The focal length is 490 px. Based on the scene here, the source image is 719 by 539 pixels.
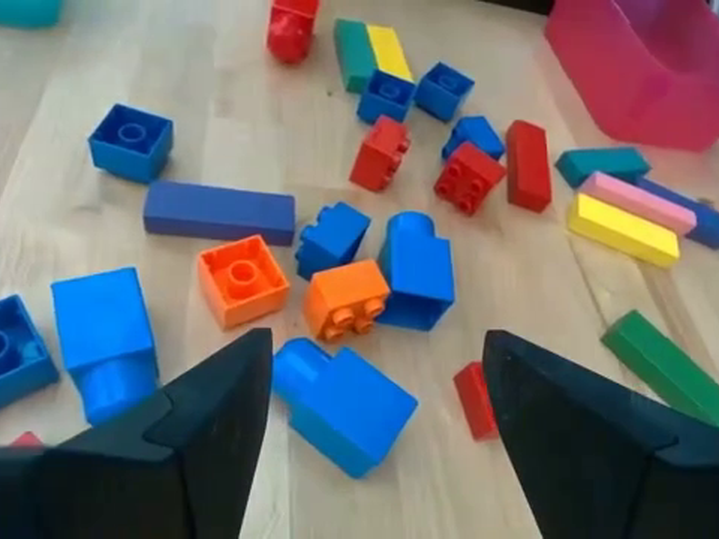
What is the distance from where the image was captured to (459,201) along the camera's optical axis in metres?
0.304

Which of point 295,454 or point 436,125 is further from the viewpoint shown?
point 436,125

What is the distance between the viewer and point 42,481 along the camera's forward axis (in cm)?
3.4

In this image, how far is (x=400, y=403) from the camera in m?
0.195

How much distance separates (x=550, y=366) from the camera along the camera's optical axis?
0.087 meters

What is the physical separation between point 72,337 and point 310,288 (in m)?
0.098

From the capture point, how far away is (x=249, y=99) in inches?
12.51

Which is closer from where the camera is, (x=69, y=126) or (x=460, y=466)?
(x=460, y=466)

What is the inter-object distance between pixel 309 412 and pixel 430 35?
0.366m

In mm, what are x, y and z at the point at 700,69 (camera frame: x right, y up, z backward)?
(306, 180, -451)

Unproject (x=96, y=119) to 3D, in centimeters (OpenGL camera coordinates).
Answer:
(-15.3, 8.7, -27.3)

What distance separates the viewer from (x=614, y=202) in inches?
13.11

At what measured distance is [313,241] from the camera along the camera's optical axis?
0.229m

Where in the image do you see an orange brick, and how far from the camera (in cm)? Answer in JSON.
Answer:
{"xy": [346, 297], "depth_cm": 21.5}

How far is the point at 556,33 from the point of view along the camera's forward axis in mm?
470

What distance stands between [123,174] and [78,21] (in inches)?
5.81

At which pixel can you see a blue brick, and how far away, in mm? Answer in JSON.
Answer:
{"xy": [345, 403], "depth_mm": 189}

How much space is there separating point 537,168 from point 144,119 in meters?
0.249

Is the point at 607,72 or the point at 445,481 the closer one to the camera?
the point at 445,481
